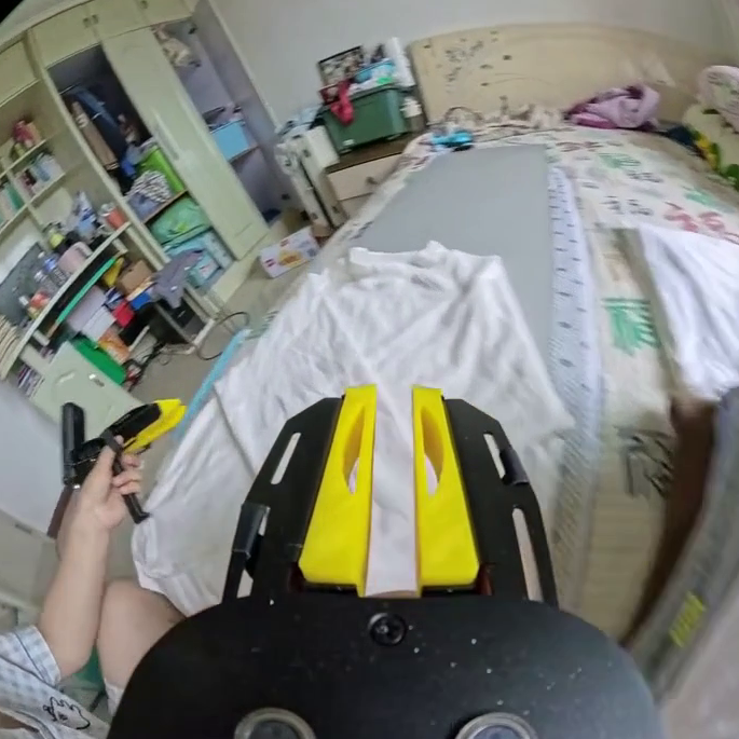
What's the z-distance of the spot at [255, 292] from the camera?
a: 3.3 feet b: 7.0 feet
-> b
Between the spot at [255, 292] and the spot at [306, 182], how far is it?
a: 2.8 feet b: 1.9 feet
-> a
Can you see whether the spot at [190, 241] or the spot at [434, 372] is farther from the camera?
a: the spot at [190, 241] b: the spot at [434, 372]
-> a
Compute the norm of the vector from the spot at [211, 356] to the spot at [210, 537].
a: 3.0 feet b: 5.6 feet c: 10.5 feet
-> b
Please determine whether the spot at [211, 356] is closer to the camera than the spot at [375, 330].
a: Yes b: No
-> b
